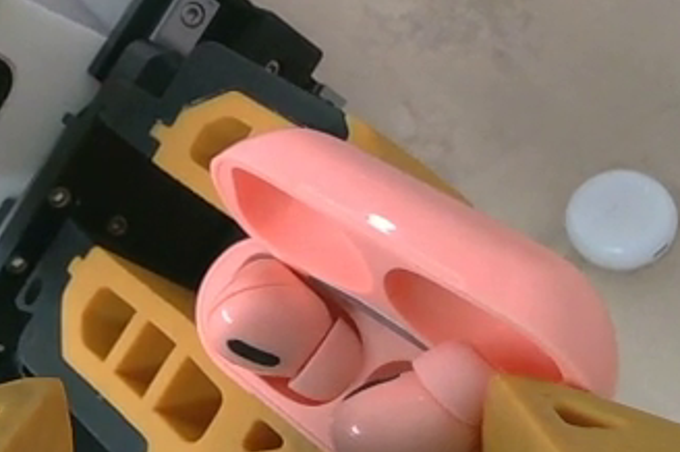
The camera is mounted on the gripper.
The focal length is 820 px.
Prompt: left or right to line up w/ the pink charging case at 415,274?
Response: Right, I think.

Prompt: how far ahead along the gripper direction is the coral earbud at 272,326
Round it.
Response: 2 cm or so.

